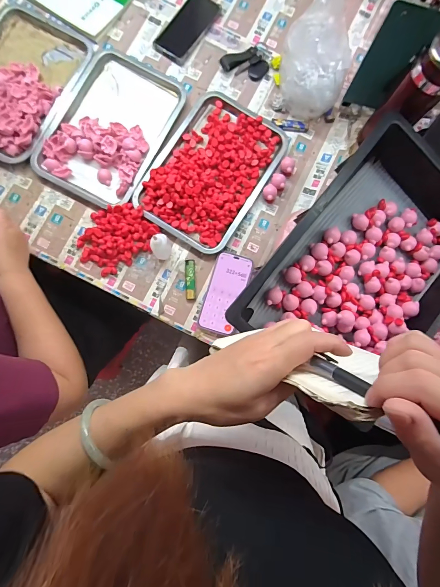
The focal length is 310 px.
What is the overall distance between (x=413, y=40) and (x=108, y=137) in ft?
1.874

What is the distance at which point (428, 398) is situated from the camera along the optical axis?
0.508ft

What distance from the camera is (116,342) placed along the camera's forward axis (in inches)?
31.42

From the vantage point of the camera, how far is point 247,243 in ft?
2.129

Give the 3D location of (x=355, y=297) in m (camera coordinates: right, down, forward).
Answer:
(0.254, 0.008, 0.569)

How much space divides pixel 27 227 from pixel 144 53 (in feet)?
1.531

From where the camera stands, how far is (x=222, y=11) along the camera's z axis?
0.713m

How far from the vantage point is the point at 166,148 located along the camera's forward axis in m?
0.660

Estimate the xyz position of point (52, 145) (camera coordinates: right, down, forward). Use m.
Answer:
(-0.343, -0.306, 0.653)

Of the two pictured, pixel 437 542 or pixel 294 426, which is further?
pixel 294 426

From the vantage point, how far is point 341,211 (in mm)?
577

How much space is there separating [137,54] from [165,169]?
300 millimetres

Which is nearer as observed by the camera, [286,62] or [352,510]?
[352,510]

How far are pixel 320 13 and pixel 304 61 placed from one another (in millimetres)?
106

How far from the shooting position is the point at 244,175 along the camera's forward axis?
64.6cm

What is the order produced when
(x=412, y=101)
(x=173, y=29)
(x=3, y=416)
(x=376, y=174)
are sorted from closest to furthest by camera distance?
(x=3, y=416), (x=412, y=101), (x=376, y=174), (x=173, y=29)

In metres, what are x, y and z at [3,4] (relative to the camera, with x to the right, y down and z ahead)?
(-0.493, -0.661, 0.724)

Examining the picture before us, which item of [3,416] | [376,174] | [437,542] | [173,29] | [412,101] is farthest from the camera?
[173,29]

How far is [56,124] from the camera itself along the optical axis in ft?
2.194

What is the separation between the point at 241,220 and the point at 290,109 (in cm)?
28.7

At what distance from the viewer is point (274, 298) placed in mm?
544

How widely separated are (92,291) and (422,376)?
70.3cm

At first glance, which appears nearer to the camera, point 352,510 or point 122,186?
point 352,510
